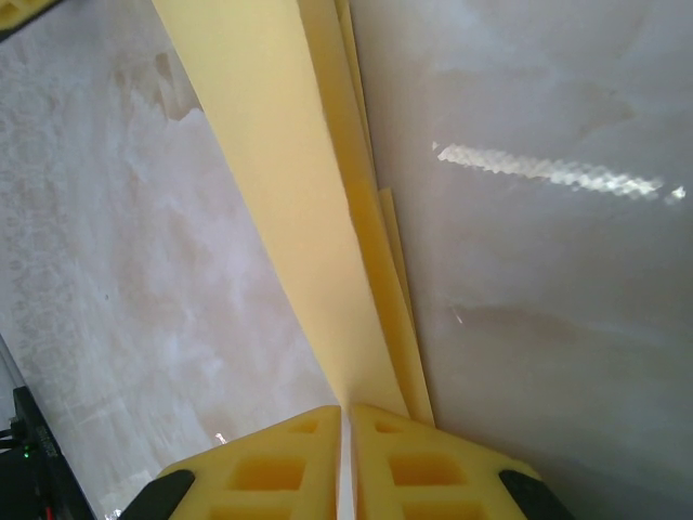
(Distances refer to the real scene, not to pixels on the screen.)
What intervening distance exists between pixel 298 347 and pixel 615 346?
0.068 meters

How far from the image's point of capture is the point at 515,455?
70mm

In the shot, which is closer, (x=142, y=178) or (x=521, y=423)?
(x=521, y=423)

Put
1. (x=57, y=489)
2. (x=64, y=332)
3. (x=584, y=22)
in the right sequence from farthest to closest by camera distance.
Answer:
(x=57, y=489) > (x=64, y=332) > (x=584, y=22)

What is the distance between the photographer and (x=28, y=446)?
0.328 metres

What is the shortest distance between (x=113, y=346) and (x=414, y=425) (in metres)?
0.174

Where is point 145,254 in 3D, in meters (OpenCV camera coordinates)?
(-0.076, -0.004, 0.160)

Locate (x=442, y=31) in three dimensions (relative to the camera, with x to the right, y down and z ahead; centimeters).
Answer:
(1.6, -3.8, 6.9)

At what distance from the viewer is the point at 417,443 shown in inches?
2.84

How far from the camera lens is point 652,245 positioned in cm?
5.3

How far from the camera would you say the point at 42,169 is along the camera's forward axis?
0.248 meters

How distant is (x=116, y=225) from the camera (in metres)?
0.178

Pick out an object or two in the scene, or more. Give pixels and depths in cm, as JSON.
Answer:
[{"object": "layered folds", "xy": [292, 196], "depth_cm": 9.1}]

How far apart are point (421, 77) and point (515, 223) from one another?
0.030 meters

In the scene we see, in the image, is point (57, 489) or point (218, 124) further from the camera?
point (57, 489)

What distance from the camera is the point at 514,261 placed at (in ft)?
0.216

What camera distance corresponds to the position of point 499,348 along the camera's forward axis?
0.227ft

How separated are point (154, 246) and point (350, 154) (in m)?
0.105
